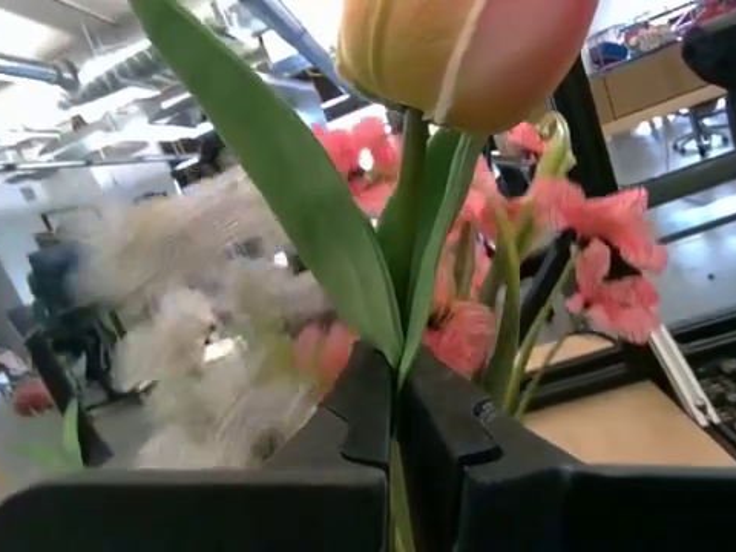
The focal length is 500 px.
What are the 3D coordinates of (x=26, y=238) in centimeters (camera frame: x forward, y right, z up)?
(424.2, -300.5, 33.1)

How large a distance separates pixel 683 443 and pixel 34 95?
5.209 meters

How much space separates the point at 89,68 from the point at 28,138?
0.826m

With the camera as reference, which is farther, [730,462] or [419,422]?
[730,462]

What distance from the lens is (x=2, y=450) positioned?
3527 mm

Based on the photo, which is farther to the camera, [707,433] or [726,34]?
[726,34]

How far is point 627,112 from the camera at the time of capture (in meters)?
2.064

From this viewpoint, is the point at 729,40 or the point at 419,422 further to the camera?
the point at 729,40

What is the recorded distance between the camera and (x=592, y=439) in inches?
22.25

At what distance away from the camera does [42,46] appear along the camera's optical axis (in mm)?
4001

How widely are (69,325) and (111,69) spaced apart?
7.970 feet

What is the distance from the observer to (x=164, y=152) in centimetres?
469.8

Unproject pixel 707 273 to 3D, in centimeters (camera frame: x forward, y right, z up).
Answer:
(249.1, 167.8, 1.1)

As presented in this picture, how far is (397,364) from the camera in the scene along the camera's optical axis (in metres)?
0.092

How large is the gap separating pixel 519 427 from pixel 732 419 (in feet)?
1.933

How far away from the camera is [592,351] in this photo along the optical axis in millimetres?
713

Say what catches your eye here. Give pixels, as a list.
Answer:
- pink-yellow tulip (463,54)

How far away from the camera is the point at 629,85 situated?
6.661 feet
